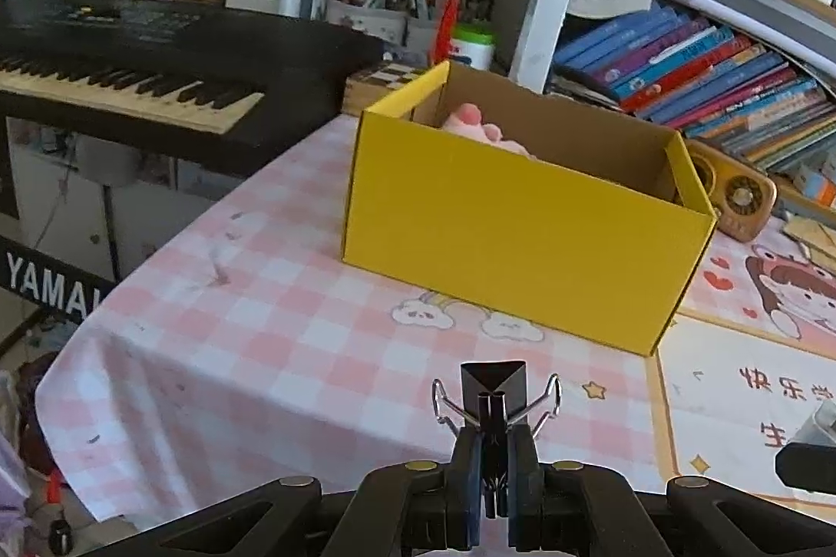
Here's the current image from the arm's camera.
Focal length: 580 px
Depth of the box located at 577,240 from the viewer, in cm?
37.3 cm, roughly.
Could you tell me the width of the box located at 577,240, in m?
0.240 m, roughly.
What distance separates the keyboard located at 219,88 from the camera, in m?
0.603 m, roughly.
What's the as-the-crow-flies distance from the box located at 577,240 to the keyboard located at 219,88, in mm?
They're about 505 mm apart.
